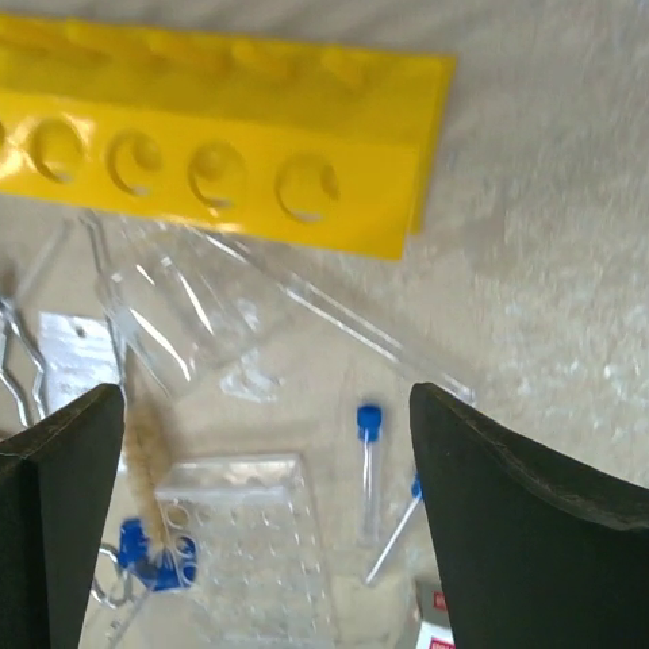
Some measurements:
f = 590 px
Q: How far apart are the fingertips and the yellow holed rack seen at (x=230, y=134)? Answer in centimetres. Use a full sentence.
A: The gap between the jaw tips and the yellow holed rack is about 9.6 cm.
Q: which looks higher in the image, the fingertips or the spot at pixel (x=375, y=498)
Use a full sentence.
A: In the image, the fingertips appear higher than the spot at pixel (x=375, y=498).
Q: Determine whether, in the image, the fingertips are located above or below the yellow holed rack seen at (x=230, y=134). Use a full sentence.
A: The fingertips appear below the yellow holed rack seen at (x=230, y=134) in the image.
